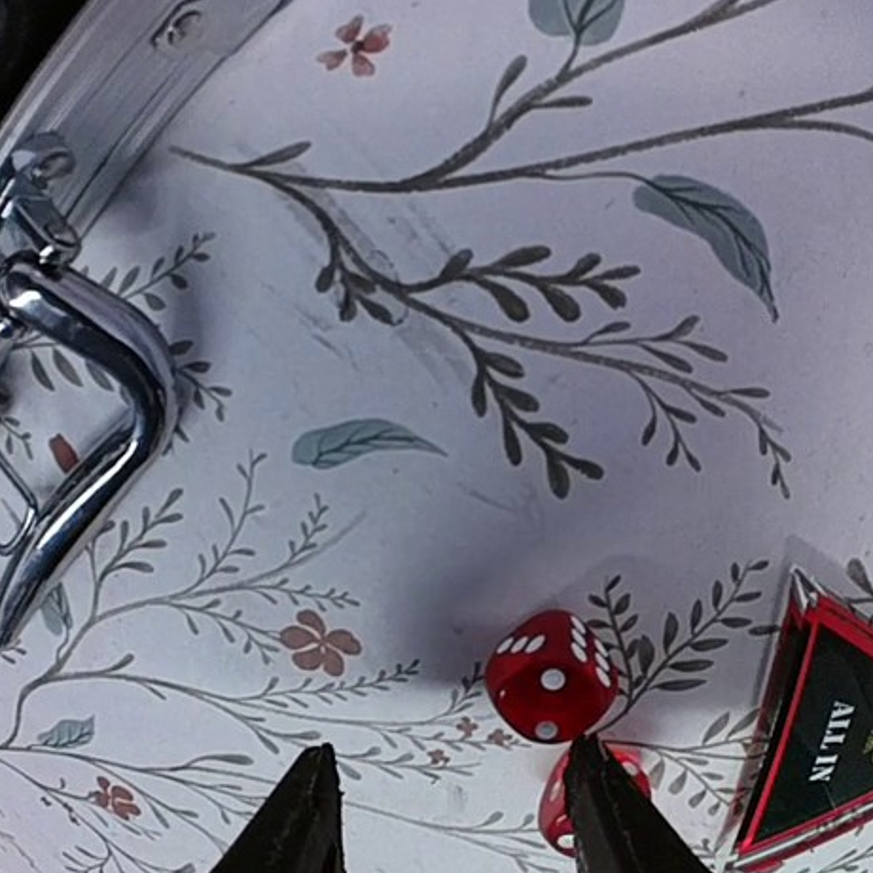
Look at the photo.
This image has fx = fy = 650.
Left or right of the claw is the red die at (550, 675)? right
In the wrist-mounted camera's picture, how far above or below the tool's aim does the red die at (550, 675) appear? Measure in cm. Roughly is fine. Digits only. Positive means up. +2
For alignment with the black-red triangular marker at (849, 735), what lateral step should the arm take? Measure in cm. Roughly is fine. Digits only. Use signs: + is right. +7
